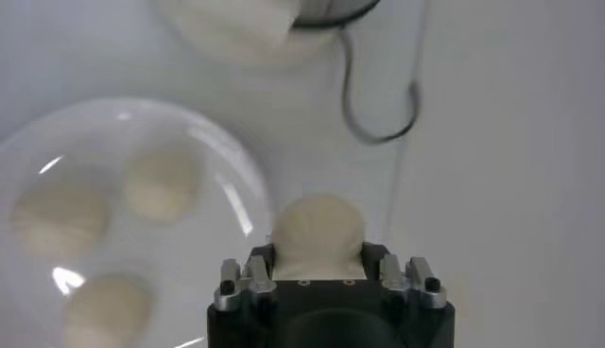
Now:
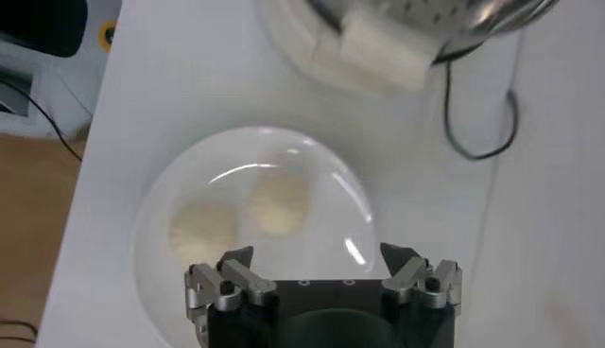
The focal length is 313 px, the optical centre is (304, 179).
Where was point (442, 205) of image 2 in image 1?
[345, 189]
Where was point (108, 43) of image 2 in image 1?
out of view
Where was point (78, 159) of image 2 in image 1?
out of view
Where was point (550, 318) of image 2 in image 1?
[454, 300]
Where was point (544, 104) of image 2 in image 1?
[442, 94]
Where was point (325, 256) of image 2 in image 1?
[216, 242]
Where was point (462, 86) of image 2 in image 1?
[362, 71]
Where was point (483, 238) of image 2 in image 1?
[388, 223]
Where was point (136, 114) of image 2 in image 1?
out of view
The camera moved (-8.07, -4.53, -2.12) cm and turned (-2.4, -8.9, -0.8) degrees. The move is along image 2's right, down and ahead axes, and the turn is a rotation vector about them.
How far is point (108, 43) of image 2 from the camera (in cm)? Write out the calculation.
Match in image 1: out of view, so can't triangulate
Depth by eye ~ 79.4 cm
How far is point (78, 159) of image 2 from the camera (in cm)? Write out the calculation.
Match in image 1: out of view, so can't triangulate
Depth by eye ~ 100.2 cm
